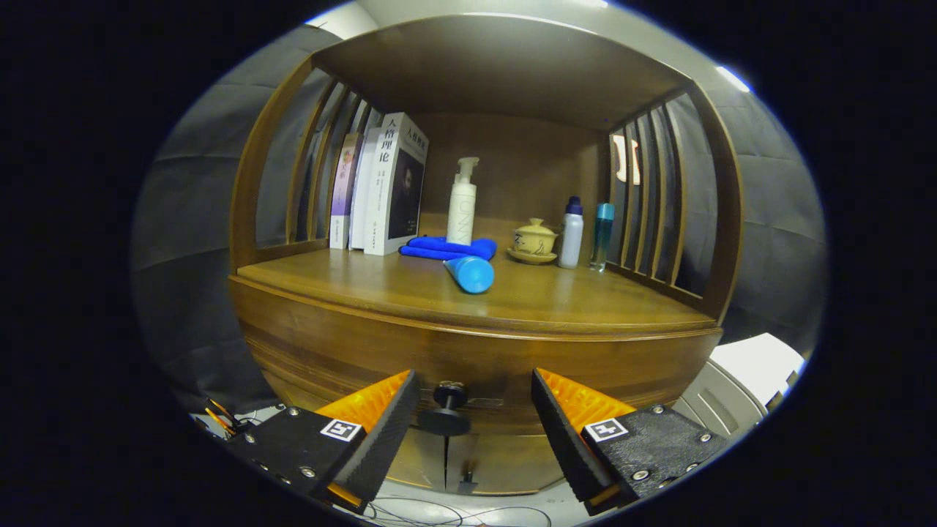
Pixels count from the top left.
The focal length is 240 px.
Operator: What is the camera-relative position of the lidded cup, in inches, with the axes x right, y down, z forward?
Robot: 3.8, -2.3, 14.5
Operator: Measured from the camera, what are the coordinates of the white pump bottle along x right, y down, z forward? Please use inches.
Robot: -0.8, -5.0, 14.9
Operator: Can you work out the 3D position of the blue tube relative to the camera? Please use x right, y down, z forward and give the numbers in inches.
Robot: -0.1, 0.0, 8.0
